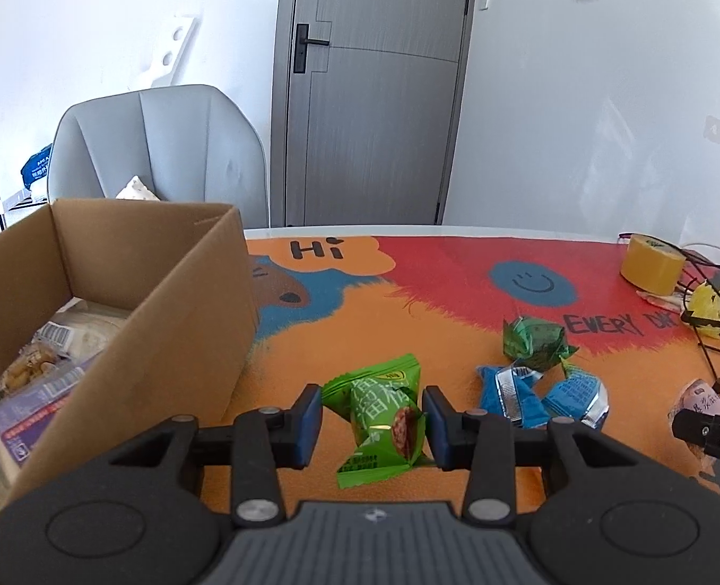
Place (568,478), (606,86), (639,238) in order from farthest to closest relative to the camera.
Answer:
(606,86) → (639,238) → (568,478)

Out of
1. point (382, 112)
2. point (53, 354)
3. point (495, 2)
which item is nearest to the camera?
point (53, 354)

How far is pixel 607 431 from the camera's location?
20.6 centimetres

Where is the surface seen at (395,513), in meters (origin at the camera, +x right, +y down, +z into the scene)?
(0.006, 0.037, 0.058)

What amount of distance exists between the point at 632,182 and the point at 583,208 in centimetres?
20.0

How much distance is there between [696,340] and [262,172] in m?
0.80

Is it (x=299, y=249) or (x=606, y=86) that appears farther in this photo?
(x=606, y=86)

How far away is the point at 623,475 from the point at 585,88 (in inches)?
46.90

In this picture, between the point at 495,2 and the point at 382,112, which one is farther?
the point at 382,112

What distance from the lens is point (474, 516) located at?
0.187ft

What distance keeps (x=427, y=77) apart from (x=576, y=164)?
36.85 inches

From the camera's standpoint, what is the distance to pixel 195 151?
29.47 inches

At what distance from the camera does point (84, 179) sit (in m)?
0.58

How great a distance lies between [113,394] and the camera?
0.10 meters

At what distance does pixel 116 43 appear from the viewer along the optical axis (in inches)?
48.57

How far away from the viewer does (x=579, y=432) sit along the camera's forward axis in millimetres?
83

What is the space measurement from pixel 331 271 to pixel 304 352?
0.11 m

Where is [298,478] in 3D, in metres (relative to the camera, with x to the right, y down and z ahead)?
(-0.031, 0.090, 0.176)

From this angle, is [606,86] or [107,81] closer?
[606,86]

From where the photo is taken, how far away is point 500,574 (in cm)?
4.3

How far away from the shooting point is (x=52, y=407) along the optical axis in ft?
0.41

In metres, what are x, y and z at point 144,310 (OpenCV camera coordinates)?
(-0.071, 0.005, 0.116)

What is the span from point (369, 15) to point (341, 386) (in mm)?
1779
